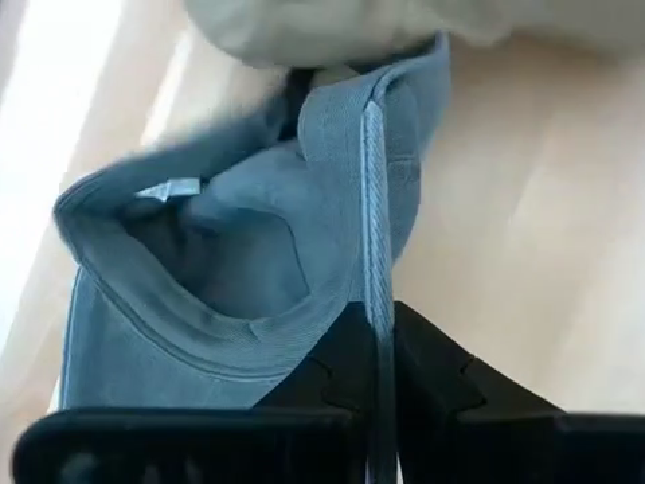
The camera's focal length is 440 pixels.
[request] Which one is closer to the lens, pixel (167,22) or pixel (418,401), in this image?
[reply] pixel (418,401)
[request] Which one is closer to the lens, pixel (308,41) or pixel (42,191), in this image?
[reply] pixel (308,41)
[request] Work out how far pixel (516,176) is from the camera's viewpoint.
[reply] 24.4 centimetres
